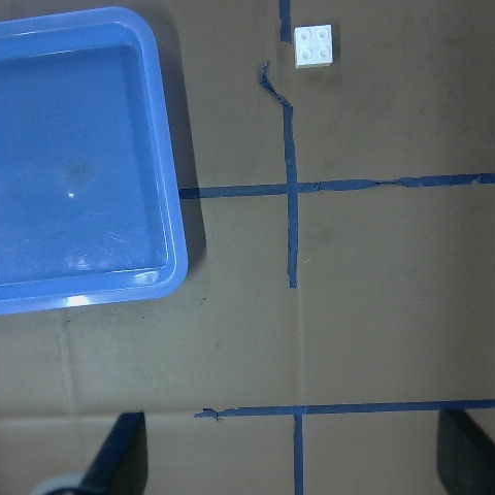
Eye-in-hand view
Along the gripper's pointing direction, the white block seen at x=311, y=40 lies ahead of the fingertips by 0.290 m.
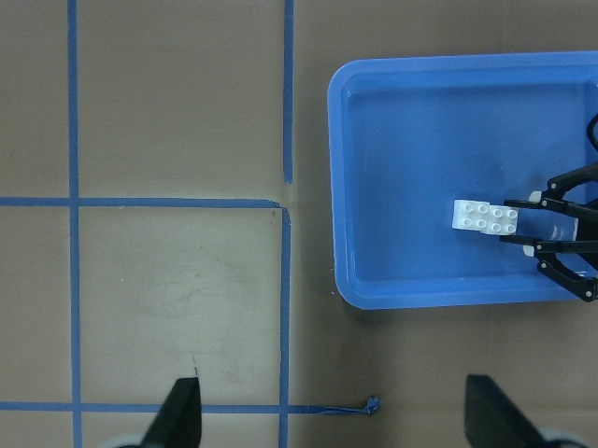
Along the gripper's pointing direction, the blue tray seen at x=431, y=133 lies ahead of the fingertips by 0.348 m.
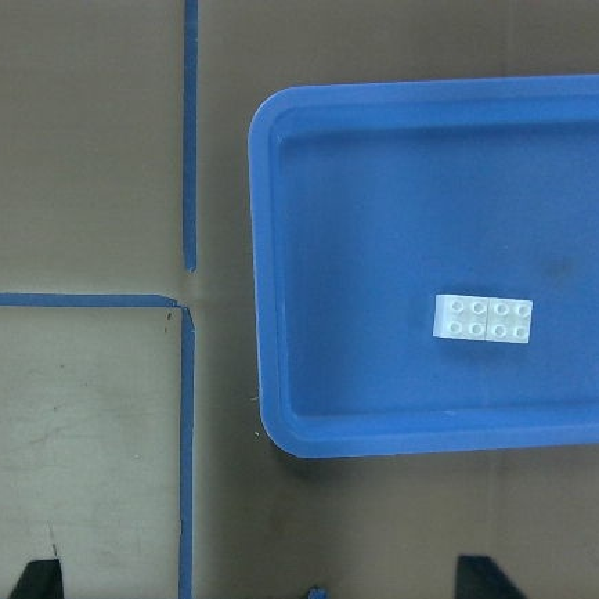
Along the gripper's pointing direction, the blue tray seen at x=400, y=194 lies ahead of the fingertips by 0.347 m.
